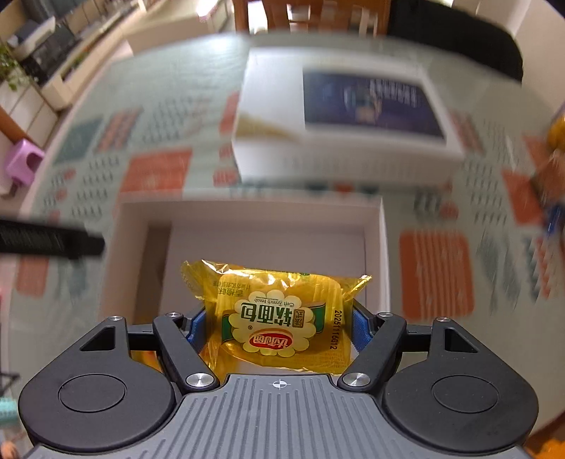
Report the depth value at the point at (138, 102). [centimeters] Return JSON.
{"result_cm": 43.3}
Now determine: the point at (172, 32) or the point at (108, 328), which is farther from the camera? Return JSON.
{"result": "point at (172, 32)"}
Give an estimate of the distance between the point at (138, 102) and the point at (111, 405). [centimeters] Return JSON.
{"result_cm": 56.6}
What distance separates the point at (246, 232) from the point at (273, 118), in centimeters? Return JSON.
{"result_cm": 13.8}
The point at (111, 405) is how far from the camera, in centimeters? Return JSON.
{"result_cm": 4.1}
